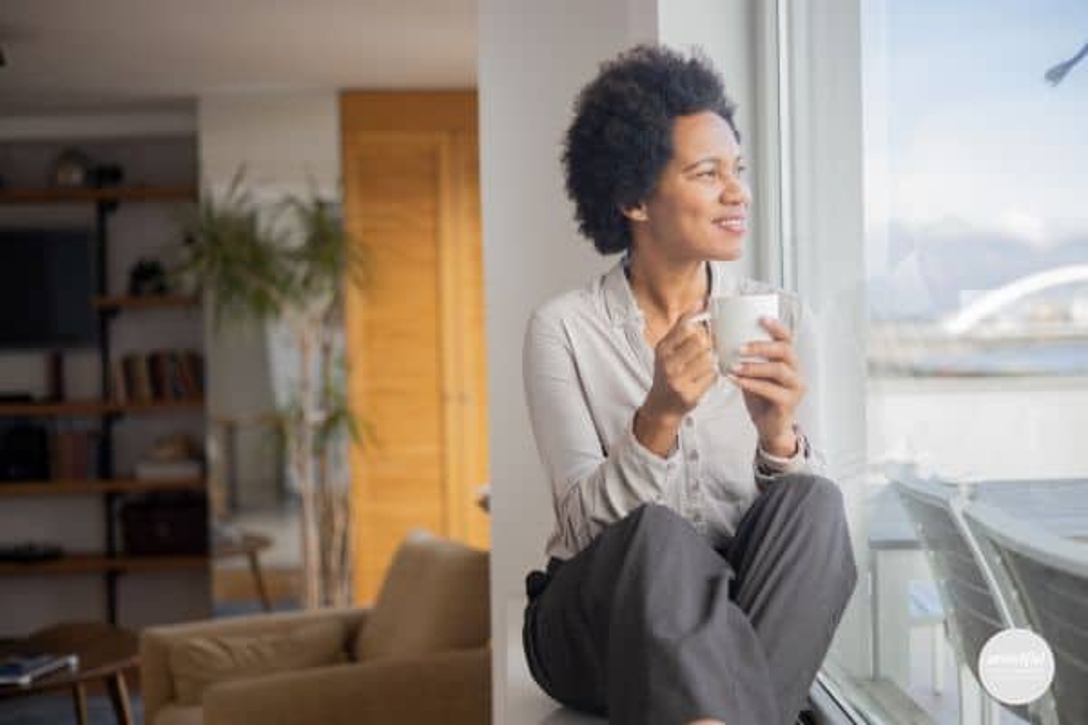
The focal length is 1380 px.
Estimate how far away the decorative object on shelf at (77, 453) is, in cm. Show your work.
Opposite edges: (74, 428), (74, 479)
Real span ≈ 24.8 cm
Span in pixels = 479 - 428 = 51 px
Distance from the camera = focal length * real span / span in pixels = 1380 * 24.8 / 51 = 671.1 cm
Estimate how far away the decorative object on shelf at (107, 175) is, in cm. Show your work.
Opposite edges: (90, 174), (124, 174)
Real span ≈ 16.7 cm
Span in pixels = 124 - 90 = 34 px
Distance from the camera = focal length * real span / span in pixels = 1380 * 16.7 / 34 = 677.8 cm
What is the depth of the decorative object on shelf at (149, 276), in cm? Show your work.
Opposite edges: (128, 281), (168, 281)
Real span ≈ 19.5 cm
Span in pixels = 168 - 128 = 40 px
Distance from the camera = focal length * real span / span in pixels = 1380 * 19.5 / 40 = 672.8 cm
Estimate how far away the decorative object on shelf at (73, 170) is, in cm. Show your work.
Opposite edges: (52, 167), (90, 167)
Real span ≈ 18.0 cm
Span in pixels = 90 - 52 = 38 px
Distance from the camera = focal length * real span / span in pixels = 1380 * 18.0 / 38 = 653.7 cm
